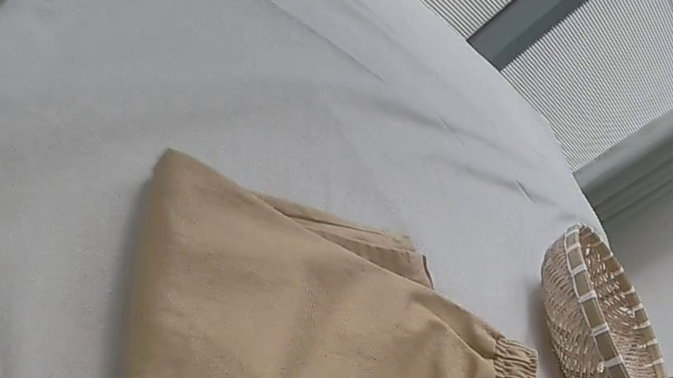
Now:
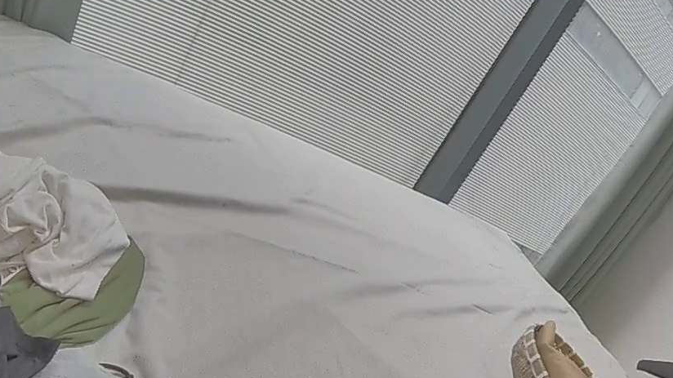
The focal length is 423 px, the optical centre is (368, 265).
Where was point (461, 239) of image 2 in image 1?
[511, 110]
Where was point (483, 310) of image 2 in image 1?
[527, 194]
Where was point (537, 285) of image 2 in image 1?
[576, 194]
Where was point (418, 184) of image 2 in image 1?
[469, 39]
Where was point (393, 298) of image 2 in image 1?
[425, 133]
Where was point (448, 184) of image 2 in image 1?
[505, 48]
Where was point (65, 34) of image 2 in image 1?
out of view
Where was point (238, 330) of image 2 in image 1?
[162, 87]
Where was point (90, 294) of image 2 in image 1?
out of view
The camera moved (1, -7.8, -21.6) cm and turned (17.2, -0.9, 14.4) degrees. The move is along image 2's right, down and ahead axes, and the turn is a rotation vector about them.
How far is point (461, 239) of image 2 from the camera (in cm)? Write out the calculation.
Same point in image 1: (511, 110)
Lens distortion: too large to triangulate
Depth by eye ~ 129.6 cm
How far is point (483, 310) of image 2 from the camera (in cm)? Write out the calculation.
Same point in image 1: (527, 194)
Lens distortion: too large to triangulate
Depth by eye ~ 91.1 cm
